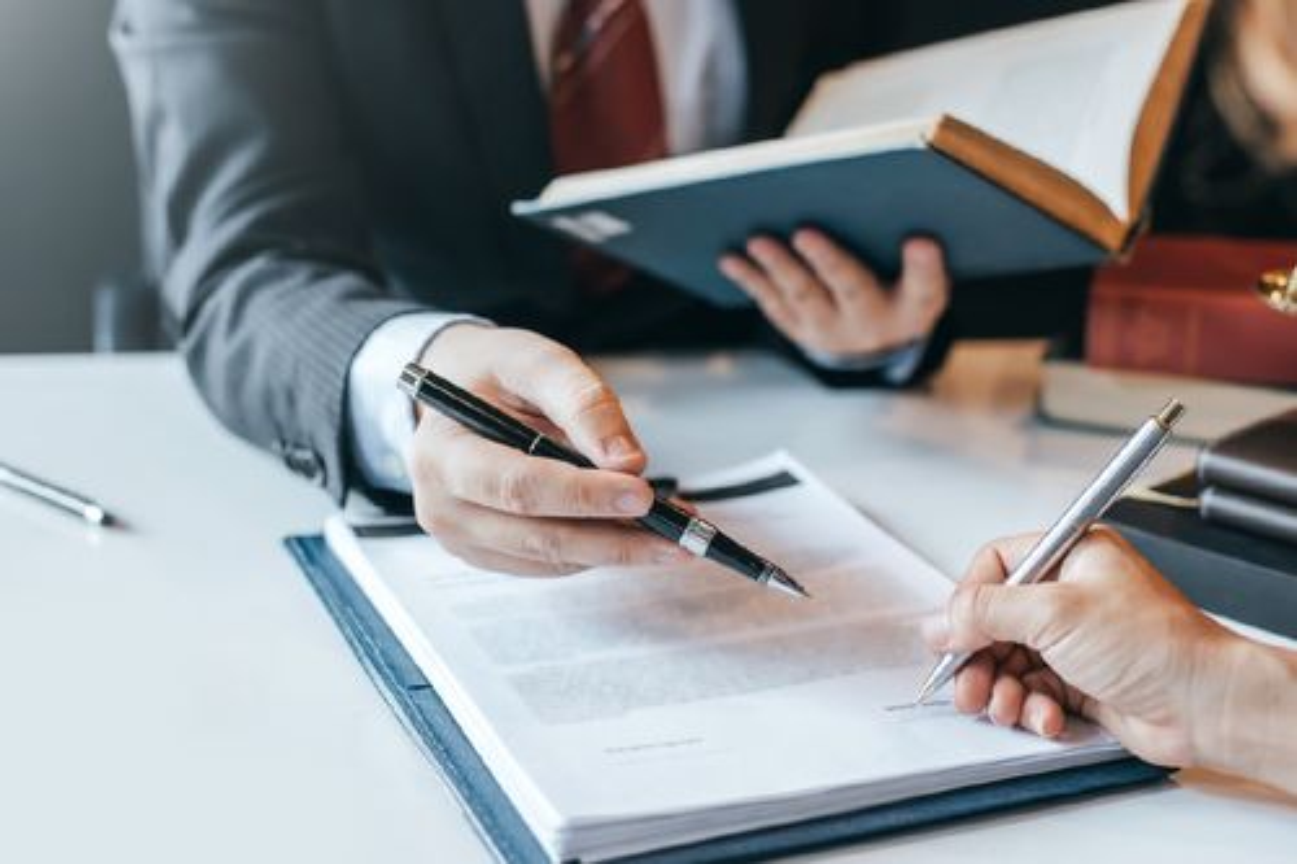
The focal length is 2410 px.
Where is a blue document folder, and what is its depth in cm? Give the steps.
Pixel: (722, 849)
Endpoints: (356, 655), (1158, 779)
Span in pixels = sqrt((1158 - 356)**2 + (779 - 655)**2) = 812 px
Physical span ~ 23.9 cm
Distance from the camera = focal length * physical span / span in pixels = 2410 * 23.9 / 812 = 70.9 cm
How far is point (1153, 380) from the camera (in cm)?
103.5
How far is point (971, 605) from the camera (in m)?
0.723
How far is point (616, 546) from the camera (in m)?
0.776
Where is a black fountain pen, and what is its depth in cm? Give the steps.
Pixel: (546, 447)
Endpoints: (405, 374), (805, 592)
Span in pixels = sqrt((805 - 405)**2 + (592 - 374)**2) = 456 px
Physical span ~ 14.9 cm
Distance from the camera = focal length * physical span / span in pixels = 2410 * 14.9 / 456 = 78.7 cm
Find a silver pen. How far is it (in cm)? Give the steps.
Pixel: (1075, 522)
Endpoints: (916, 704), (1178, 403)
Span in pixels = sqrt((1178 - 916)**2 + (704 - 403)**2) = 399 px
Physical span ~ 12.0 cm
Distance from the camera = focal length * physical span / span in pixels = 2410 * 12.0 / 399 = 72.5 cm
